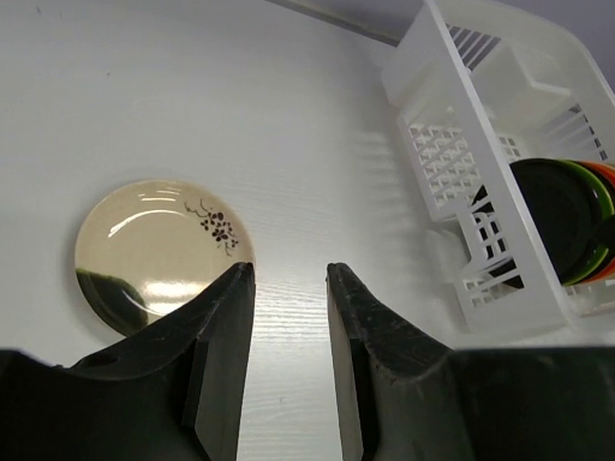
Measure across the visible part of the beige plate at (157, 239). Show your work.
Real size ≈ 14.2 cm
Opposite edges: (82, 289), (223, 201)
Size in pixels = √((223 - 82)² + (289 - 201)²) = 166 px
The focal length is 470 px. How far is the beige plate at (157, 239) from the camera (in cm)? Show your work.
Depth = focal length · real size / size in pixels = 470 · 14.2 / 166 = 40.2 cm
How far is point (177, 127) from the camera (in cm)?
46.4
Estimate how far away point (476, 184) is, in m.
0.50
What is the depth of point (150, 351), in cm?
7.8
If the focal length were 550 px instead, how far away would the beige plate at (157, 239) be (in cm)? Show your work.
Depth = focal length · real size / size in pixels = 550 · 14.2 / 166 = 47.0 cm
